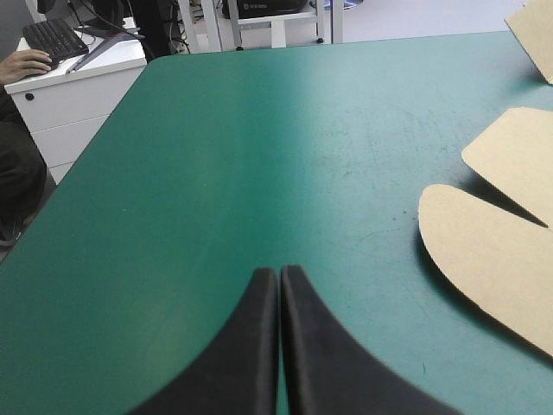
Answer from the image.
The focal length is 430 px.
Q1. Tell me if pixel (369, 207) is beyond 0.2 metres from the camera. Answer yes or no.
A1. Yes.

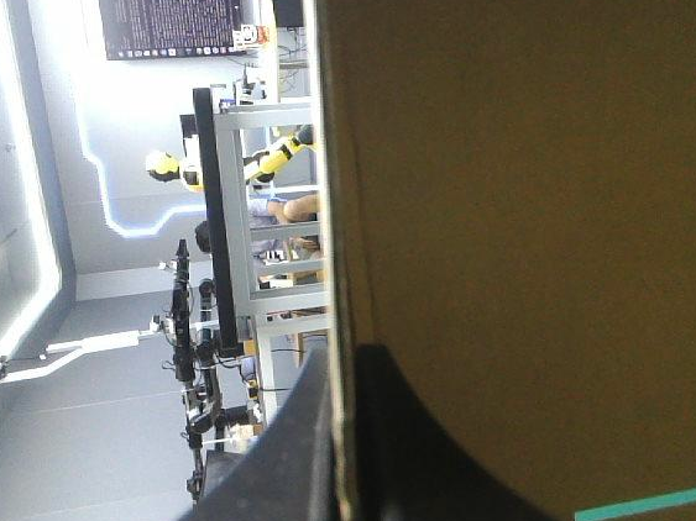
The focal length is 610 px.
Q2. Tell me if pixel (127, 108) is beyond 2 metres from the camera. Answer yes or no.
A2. Yes.

